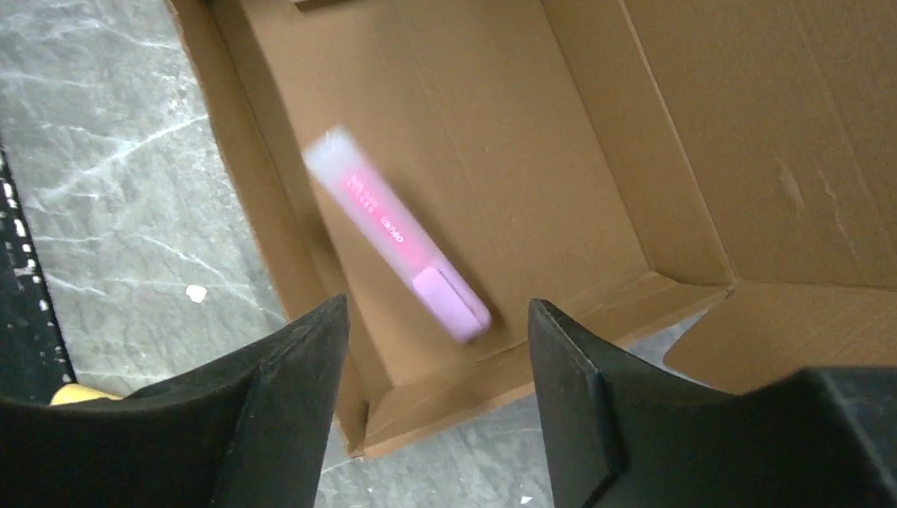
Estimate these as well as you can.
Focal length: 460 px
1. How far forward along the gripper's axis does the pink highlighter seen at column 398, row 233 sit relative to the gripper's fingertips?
About 8.1 centimetres, forward only.
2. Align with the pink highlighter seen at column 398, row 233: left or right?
My answer: left.
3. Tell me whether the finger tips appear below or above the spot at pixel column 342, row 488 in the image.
In the image, the finger tips are above the spot at pixel column 342, row 488.
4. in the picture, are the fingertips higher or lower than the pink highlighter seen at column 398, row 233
In the picture, the fingertips appear lower than the pink highlighter seen at column 398, row 233.
